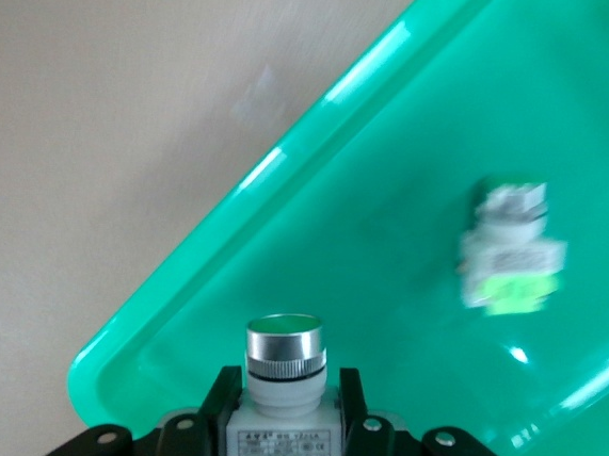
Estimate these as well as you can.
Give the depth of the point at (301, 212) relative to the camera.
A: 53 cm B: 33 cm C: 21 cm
C
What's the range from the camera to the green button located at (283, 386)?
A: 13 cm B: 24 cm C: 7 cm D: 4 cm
A
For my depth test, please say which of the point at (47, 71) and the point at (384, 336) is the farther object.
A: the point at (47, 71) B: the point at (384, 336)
B
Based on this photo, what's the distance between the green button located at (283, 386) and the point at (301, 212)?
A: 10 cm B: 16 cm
A
